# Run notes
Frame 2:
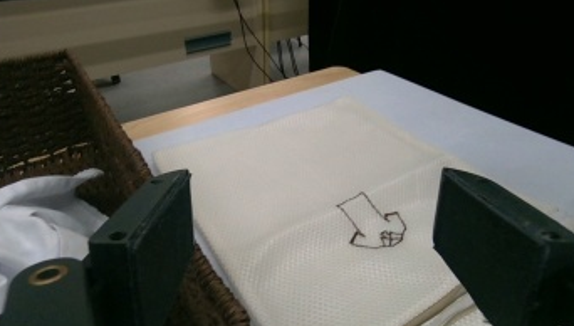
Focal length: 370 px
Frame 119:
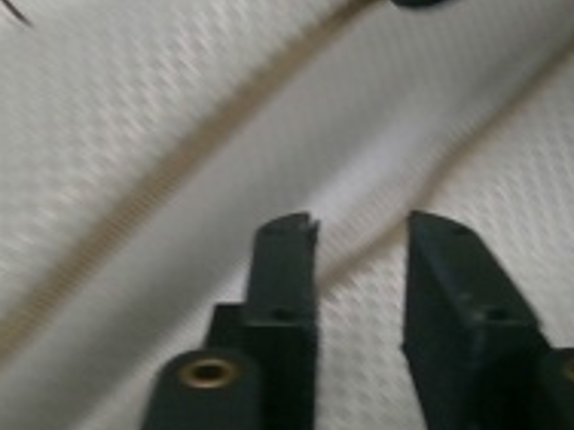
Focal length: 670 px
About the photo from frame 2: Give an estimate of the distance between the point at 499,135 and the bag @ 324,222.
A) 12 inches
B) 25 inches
A)
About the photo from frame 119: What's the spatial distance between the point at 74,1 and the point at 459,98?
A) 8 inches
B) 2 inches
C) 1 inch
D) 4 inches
D)
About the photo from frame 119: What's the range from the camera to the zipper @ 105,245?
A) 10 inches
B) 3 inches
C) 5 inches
C)
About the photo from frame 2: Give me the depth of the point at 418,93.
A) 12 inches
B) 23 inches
B)
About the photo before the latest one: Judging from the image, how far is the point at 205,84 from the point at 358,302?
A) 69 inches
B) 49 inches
A)
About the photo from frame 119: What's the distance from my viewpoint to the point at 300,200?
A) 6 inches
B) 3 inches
A)
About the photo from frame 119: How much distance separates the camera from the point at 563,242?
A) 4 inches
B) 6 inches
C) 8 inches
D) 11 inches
B)
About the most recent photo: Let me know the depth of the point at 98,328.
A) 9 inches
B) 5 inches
B)
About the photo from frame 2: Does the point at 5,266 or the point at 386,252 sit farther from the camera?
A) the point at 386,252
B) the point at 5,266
A)
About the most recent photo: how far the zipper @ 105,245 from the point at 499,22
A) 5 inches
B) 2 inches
A)
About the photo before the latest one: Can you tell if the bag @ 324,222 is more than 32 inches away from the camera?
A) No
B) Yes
A)
